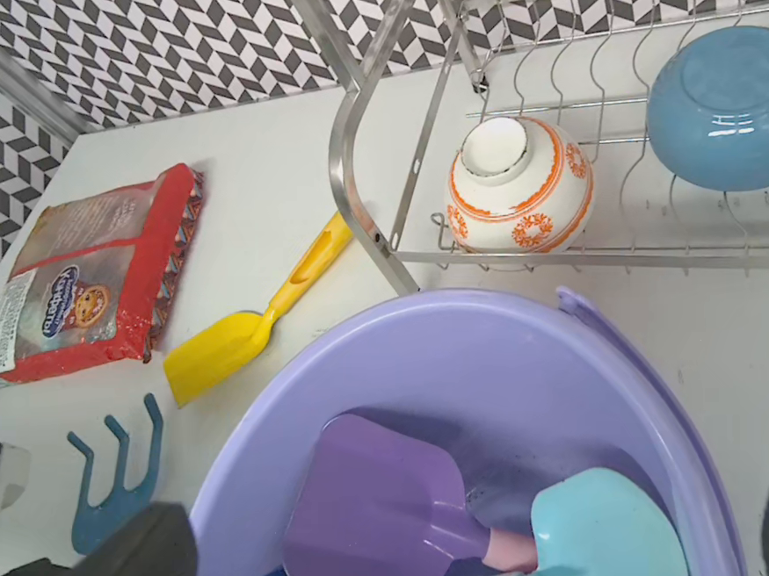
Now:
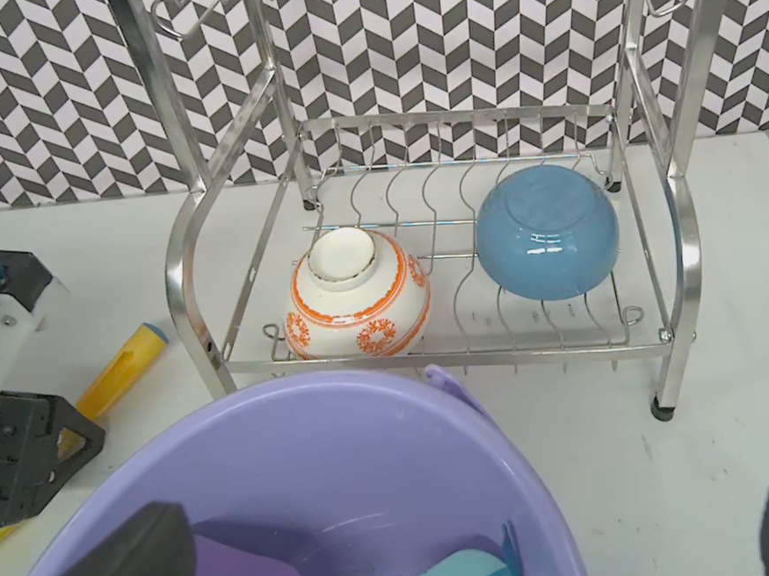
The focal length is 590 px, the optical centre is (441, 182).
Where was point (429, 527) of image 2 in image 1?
[575, 430]
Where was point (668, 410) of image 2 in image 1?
out of view
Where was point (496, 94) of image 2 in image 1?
out of view
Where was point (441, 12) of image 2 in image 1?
out of view
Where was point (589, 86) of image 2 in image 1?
out of view
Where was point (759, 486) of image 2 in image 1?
out of view
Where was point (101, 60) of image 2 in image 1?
out of view
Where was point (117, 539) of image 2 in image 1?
on the gripper
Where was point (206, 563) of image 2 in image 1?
[361, 440]
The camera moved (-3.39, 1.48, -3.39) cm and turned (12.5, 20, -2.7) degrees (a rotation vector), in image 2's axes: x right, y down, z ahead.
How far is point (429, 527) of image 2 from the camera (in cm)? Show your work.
Same point in image 1: (575, 430)
Lens distortion: small, but non-square pixels can throw off triangulation
Estimated depth ≈ 30.9 cm
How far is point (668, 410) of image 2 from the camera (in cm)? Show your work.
Same point in image 1: out of view, so can't triangulate
Estimated depth ≈ 41.5 cm
